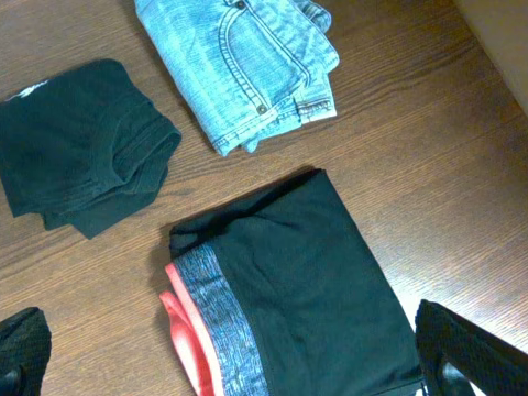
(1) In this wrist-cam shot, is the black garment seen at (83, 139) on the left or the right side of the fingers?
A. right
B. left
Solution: B
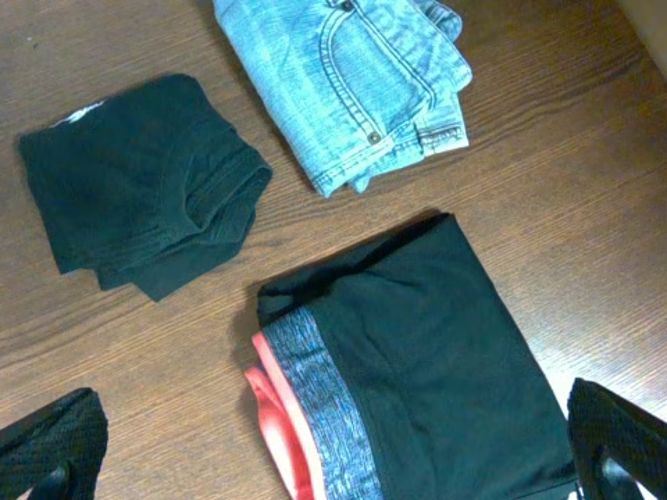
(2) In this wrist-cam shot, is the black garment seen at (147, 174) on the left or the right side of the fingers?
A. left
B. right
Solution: A
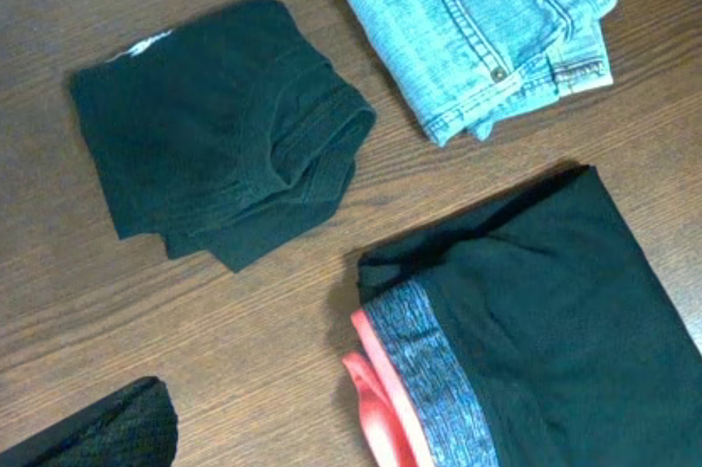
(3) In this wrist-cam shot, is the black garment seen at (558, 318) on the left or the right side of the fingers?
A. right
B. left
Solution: A
